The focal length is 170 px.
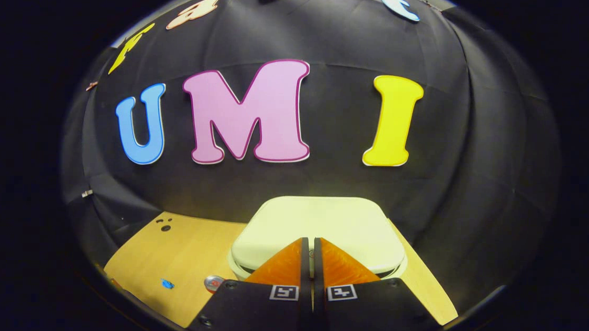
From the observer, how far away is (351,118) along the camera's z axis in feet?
1.28

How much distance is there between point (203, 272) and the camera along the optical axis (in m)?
0.35

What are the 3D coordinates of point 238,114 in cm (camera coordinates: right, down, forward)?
(-14.1, -14.5, 39.2)

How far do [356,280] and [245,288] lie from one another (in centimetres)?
6.3

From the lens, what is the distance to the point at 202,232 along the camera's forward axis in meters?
0.56

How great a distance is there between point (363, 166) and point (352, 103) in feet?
0.65

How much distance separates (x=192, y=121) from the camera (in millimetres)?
399

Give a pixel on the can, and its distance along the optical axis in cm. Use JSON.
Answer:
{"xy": [214, 282], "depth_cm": 25.8}

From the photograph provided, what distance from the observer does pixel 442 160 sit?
0.43 metres

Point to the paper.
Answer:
(167, 283)

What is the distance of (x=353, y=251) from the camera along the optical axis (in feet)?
0.49

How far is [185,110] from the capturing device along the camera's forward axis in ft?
1.26

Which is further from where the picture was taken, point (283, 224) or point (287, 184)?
point (287, 184)

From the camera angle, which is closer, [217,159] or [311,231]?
[311,231]

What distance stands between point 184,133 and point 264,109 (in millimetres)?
259

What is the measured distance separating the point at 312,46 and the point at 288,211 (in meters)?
0.42

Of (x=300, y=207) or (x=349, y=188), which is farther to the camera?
(x=349, y=188)

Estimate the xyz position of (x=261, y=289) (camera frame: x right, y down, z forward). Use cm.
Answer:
(-1.9, 7.1, 6.2)

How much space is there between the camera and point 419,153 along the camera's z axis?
16.69 inches
